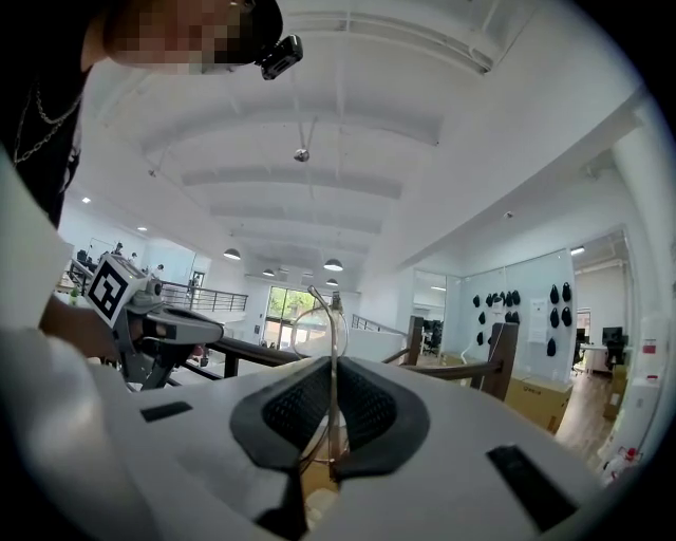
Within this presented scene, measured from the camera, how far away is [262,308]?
5.806m

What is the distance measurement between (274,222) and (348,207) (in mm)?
2280

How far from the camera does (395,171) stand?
2.447 m

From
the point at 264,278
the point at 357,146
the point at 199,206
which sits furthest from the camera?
the point at 264,278

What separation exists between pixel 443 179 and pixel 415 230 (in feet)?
2.710

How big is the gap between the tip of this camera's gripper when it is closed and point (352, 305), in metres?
6.395

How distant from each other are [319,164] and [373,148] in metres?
1.014

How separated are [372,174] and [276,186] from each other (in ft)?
6.921

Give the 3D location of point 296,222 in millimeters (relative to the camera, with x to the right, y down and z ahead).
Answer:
(-1211, -1499, 4336)

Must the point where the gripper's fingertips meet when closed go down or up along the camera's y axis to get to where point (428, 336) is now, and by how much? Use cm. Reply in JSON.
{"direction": "down", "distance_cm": 205.5}

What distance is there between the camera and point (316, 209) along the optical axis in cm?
398.2

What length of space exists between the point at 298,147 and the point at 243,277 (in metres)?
5.432

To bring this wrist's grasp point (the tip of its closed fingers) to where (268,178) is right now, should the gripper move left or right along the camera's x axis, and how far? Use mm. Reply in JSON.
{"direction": "left", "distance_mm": 1437}

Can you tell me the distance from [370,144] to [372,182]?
867 mm

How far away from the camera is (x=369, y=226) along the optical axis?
420.8cm

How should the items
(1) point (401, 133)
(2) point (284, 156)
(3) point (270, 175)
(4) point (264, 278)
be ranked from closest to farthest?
(1) point (401, 133) → (2) point (284, 156) → (3) point (270, 175) → (4) point (264, 278)

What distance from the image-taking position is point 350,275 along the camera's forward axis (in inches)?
240.65

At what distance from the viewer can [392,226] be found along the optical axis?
3314 millimetres

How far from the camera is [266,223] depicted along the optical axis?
4500 mm

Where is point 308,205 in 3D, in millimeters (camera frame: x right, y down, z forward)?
(-743, -1730, 3747)

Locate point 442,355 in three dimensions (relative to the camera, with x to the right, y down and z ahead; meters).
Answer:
(2.252, 1.758, 2.920)

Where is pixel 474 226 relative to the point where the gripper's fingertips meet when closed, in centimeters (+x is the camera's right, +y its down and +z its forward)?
(124.5, -49.5, 105.9)

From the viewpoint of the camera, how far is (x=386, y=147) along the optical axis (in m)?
2.002

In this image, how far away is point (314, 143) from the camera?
82.74 inches

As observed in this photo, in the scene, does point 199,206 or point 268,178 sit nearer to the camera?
point 268,178

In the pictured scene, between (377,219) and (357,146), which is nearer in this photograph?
(357,146)

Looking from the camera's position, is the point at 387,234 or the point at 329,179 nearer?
the point at 329,179
